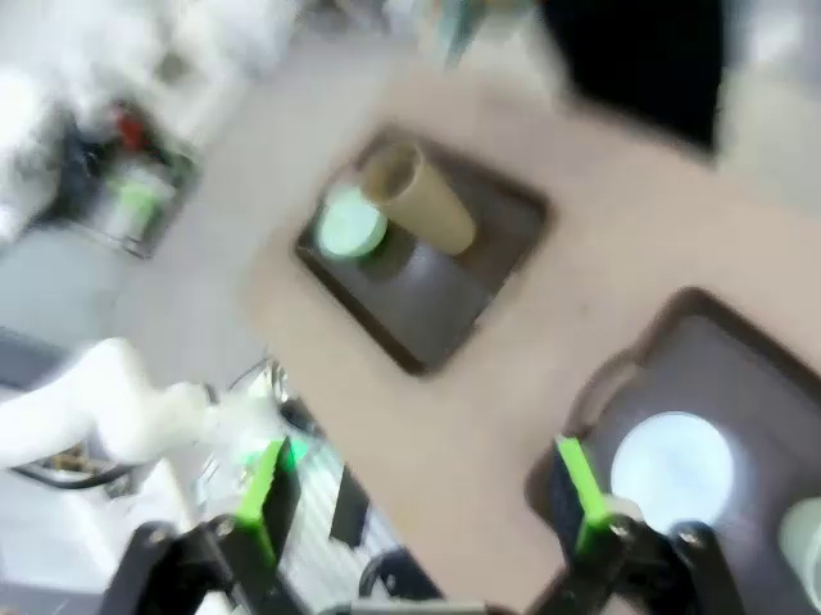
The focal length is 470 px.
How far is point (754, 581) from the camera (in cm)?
30.6
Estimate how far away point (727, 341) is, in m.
0.40
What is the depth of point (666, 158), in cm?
49.1
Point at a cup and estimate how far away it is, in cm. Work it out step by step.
Position in the image: (423, 210)
Opposite edges: (397, 224), (442, 178)
Apparent span = √((442 − 397)² + (224 − 178)²) = 64 px
Physical span ≈ 7.4 cm
Depth = focal length × physical span ÷ apparent span = 470 × 7.4 ÷ 64 = 54.3 cm
